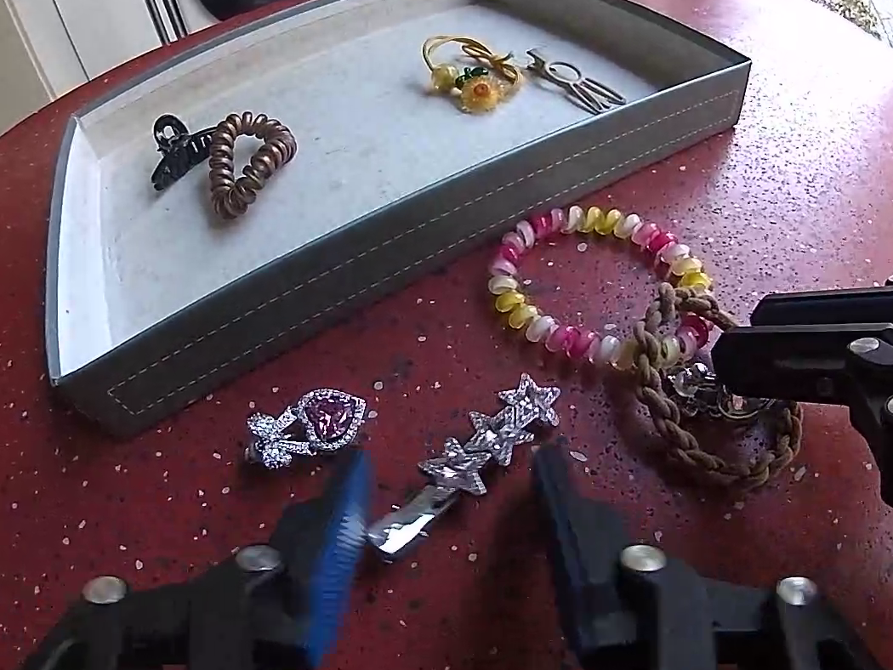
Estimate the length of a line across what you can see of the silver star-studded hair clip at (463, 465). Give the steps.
Physical size ≈ 1.5 cm
Edge pixels: (444, 445), (485, 490)
Size in the image = √((485 − 444)² + (490 − 445)²) = 61 px
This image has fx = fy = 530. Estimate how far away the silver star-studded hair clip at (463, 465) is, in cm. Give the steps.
Depth = focal length × physical size / size in the image = 530 × 1.5 / 61 = 13.0 cm
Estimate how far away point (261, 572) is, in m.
0.07
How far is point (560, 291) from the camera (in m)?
0.16
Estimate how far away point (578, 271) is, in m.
0.17
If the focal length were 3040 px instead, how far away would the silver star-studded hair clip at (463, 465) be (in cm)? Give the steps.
Depth = focal length × physical size / size in the image = 3040 × 1.5 / 61 = 74.8 cm
